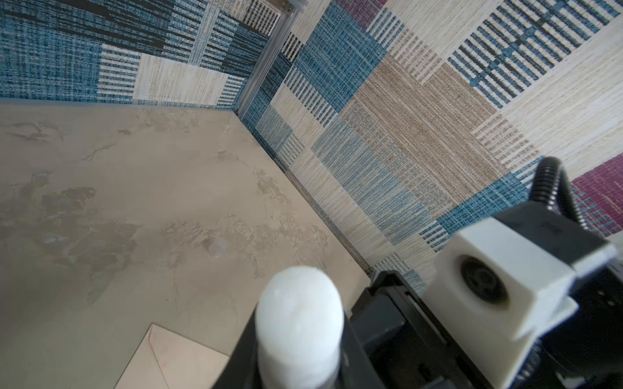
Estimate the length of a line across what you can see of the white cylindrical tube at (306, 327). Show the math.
True span ≈ 2.3 cm
Endpoints: (256, 327), (343, 327)
Apparent span = 343 − 256 = 87 px
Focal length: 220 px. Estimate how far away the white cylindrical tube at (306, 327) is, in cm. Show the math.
Depth = focal length × true span ÷ apparent span = 220 × 2.3 ÷ 87 = 5.8 cm
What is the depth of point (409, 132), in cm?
58.4
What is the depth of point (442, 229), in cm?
60.5
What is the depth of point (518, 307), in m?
0.08
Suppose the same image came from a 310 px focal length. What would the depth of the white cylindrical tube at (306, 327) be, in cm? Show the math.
Depth = focal length × true span ÷ apparent span = 310 × 2.3 ÷ 87 = 8.2 cm
